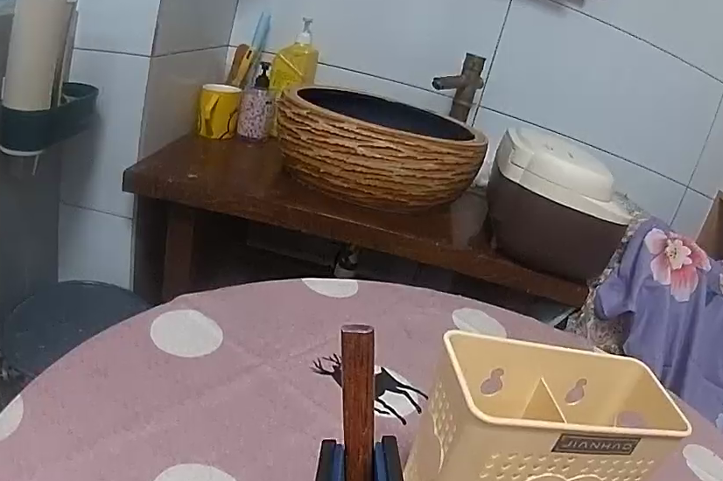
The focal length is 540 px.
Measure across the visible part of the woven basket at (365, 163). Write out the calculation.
True size ≈ 34.0 cm
Edge pixels: (279, 126), (473, 179)
Size in pixels = sqrt((473 - 279)^2 + (179 - 126)^2) = 201 px
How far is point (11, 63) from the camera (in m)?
0.56
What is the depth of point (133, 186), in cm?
80.6
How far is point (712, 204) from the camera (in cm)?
119.1
